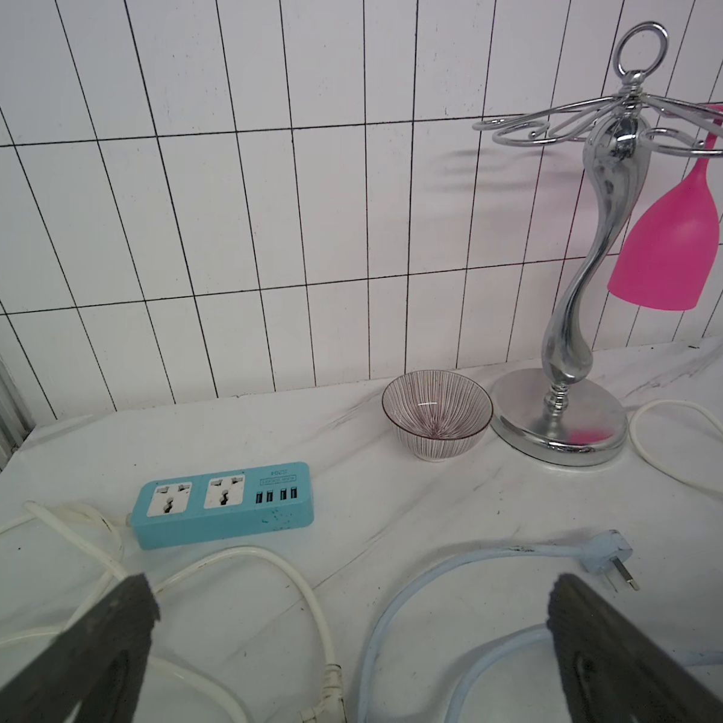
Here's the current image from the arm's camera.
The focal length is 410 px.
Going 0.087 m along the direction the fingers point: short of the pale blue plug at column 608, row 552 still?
Yes.

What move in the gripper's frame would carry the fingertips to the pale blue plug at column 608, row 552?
Right by 0.218 m, down by 0.191 m, forward by 0.169 m.

